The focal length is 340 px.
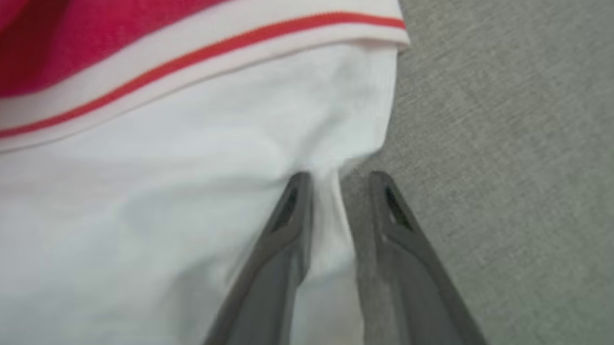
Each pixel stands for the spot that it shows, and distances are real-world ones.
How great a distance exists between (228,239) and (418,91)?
0.234 ft

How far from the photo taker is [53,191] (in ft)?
0.333

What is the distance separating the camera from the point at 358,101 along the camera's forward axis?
0.329ft

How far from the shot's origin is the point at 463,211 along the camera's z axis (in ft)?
0.320

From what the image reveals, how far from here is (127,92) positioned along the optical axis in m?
0.098

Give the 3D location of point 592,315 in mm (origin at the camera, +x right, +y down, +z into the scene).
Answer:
(89, 46, 96)

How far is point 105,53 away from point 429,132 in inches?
3.73

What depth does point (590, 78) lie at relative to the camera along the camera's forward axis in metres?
0.103

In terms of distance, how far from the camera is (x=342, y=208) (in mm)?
99

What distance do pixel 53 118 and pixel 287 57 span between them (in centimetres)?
6.7

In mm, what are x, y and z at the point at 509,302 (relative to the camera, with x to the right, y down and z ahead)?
(60, 39, 95)

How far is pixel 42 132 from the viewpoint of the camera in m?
0.101

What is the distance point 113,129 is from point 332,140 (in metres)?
0.061

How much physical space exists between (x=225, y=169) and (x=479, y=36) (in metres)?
0.090

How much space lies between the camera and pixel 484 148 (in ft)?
0.326

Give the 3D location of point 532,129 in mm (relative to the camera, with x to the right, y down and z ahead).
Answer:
(73, -14, 100)

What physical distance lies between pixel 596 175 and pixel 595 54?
4.4cm

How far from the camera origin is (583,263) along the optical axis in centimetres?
9.7
